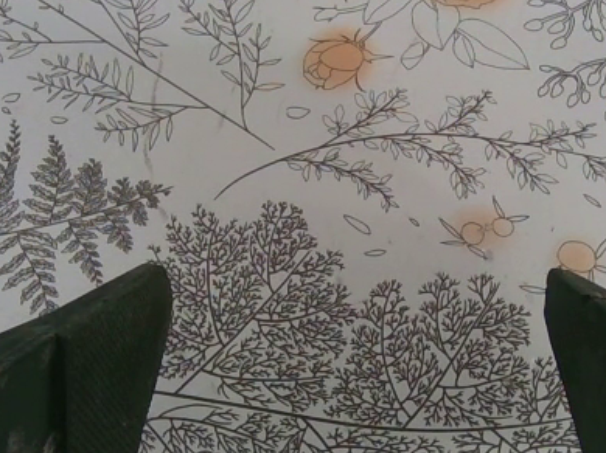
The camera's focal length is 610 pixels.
The range from the camera to point (258, 137) is 18.3cm.
The Euclidean distance from point (27, 393) to point (355, 326) measures 9.6cm.
Point (286, 131) lies at roughly 18.3cm from the camera.
The camera sees point (355, 326) at a depth of 16.9cm.
The depth offset of point (176, 446) relative to point (27, 393) is 7.6cm.
The estimated depth of point (198, 329) from the camera is 17.2cm.
